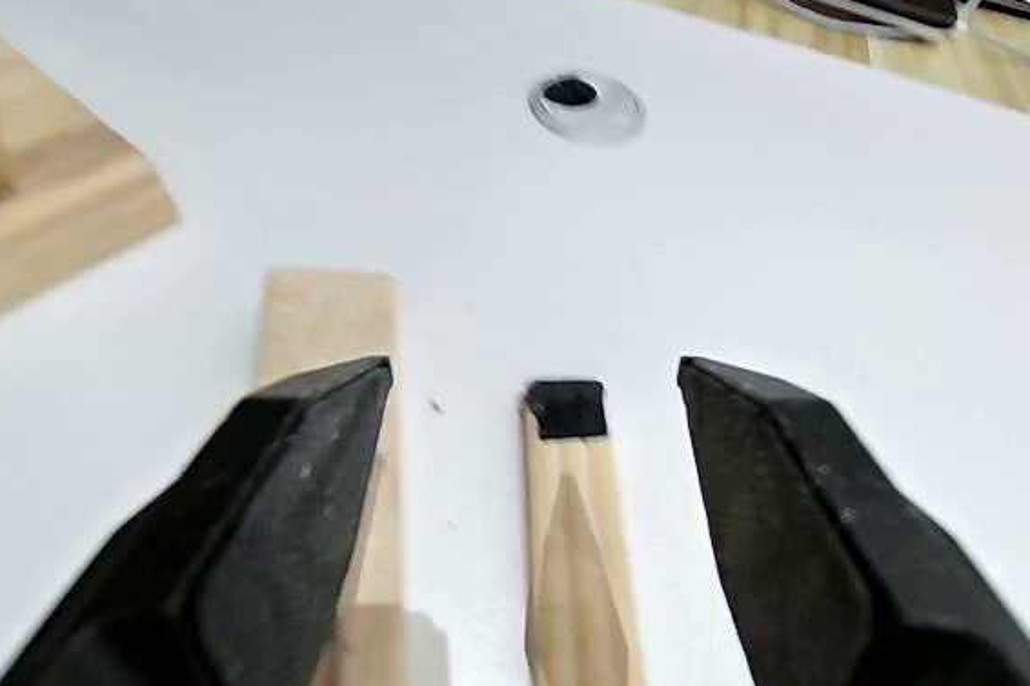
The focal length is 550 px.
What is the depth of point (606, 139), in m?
0.256
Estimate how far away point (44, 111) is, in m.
0.176
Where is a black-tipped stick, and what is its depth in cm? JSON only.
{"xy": [581, 557], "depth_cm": 14.5}
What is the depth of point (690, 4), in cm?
37.0
